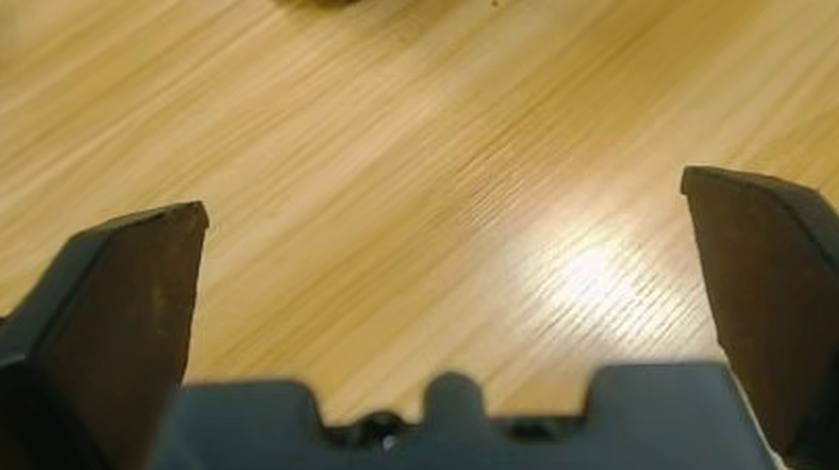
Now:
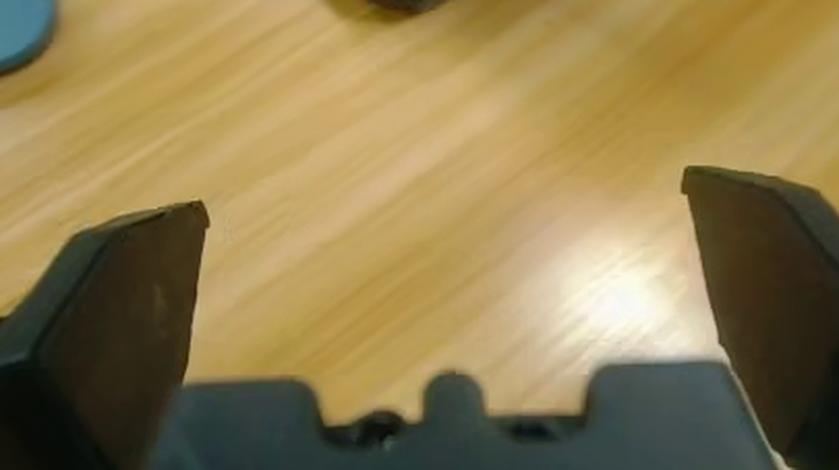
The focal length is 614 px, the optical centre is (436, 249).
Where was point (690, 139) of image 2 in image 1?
[640, 118]
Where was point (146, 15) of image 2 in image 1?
[76, 10]
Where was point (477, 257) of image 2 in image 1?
[432, 246]
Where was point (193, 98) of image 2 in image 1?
[130, 94]
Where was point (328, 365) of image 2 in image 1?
[283, 363]
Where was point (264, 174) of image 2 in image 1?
[208, 171]
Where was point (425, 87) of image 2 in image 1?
[372, 74]
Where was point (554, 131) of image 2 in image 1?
[505, 114]
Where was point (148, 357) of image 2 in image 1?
on the gripper
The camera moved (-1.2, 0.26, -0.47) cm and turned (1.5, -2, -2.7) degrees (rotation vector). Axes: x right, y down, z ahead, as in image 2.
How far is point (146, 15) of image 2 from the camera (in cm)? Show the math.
In image 1: (76, 10)
Lens distortion: small
Without the rotation = (76, 10) rotated by (-1.5, 2, 2.7) degrees = (118, 17)
Disparity in x = 118 - 146 = -28 px
Pixels from centre = 118 - 436 = -318 px
Depth = (focal length * move right - pixels from centre * move ahead) / disparity = (614 * (-1.2) - (-318) * (-0.47)) / (-28) = (-736.8 - 149.46) / (-28) = -886.26 / (-28) = 31.7 cm
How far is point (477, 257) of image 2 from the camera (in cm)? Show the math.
In image 1: (432, 246)
Lens distortion: small
Without the rotation = (432, 246) rotated by (-1.5, 2, 2.7) degrees = (453, 262)
Disparity in x = 453 - 477 = -24 px
Pixels from centre = 453 - 436 = 17 px
Depth = (focal length * move right - pixels from centre * move ahead) / disparity = (614 * (-1.2) - 17 * (-0.47)) / (-24) = (-736.8 - (-7.99)) / (-24) = -728.81 / (-24) = 30.4 cm
